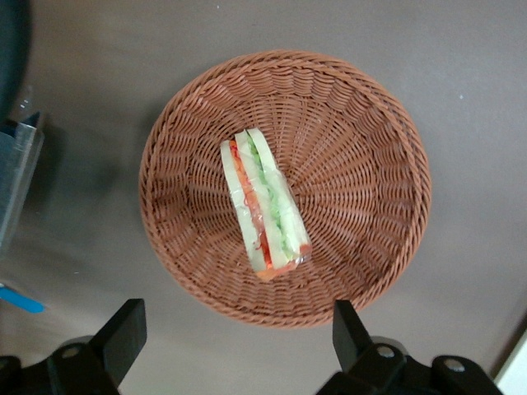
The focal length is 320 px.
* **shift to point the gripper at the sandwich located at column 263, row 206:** right by 11 millimeters, up by 27 millimeters
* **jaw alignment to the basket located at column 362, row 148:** right by 116 millimeters, up by 78 millimeters
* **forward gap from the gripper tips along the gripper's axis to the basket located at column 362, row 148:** 190 millimeters
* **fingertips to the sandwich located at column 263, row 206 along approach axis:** 127 millimeters
